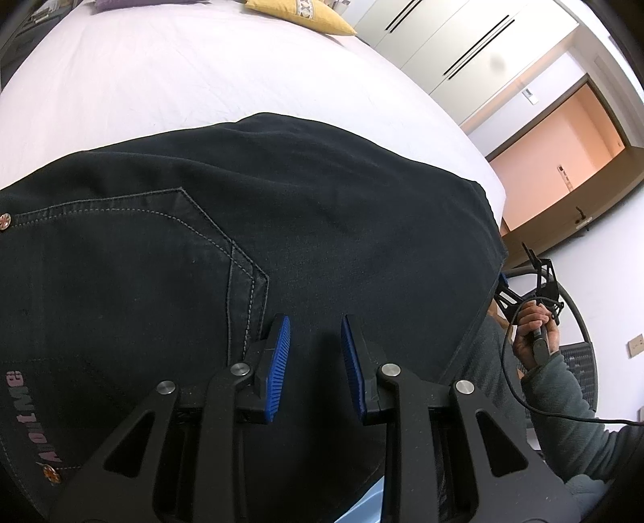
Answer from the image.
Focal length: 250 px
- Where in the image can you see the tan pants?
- no tan pants in view
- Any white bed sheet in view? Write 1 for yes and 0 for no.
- 1
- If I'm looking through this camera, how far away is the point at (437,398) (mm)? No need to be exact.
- 64 millimetres
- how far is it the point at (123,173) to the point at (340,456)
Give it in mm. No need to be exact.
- 191 millimetres
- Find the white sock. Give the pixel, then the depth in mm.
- not found
